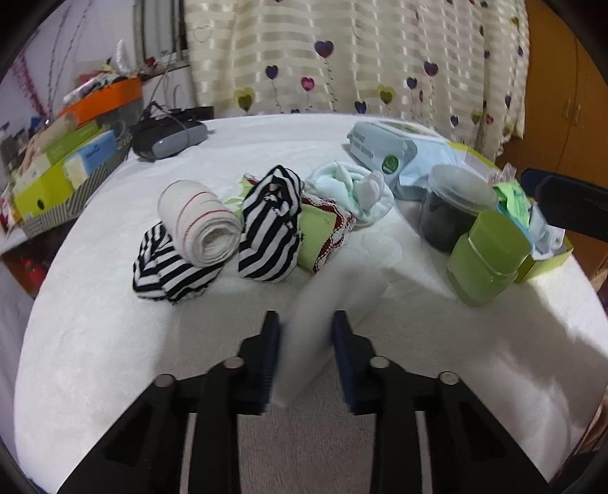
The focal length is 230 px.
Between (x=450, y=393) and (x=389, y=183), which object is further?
(x=389, y=183)

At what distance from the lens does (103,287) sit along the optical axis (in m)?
0.150

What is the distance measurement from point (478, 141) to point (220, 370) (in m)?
1.227

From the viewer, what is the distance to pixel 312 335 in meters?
0.110

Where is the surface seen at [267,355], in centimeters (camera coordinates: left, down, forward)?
(1.4, 3.8, 8.5)

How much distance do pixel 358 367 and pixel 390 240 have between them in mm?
140

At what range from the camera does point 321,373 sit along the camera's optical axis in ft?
0.390

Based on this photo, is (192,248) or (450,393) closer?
(450,393)

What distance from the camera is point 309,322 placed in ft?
0.370

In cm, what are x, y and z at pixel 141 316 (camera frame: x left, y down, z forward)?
(11.8, 4.2, 13.7)

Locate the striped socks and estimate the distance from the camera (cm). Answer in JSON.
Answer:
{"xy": [270, 228], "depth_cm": 13.1}

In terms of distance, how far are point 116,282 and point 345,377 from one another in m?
0.196

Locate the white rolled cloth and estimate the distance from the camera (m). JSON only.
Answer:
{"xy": [323, 323], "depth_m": 0.114}

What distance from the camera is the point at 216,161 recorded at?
303 mm

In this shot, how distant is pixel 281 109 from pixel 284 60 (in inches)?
6.28

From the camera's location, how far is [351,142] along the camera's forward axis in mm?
310

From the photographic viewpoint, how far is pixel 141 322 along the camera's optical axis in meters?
0.133

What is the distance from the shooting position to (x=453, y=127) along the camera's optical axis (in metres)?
0.709
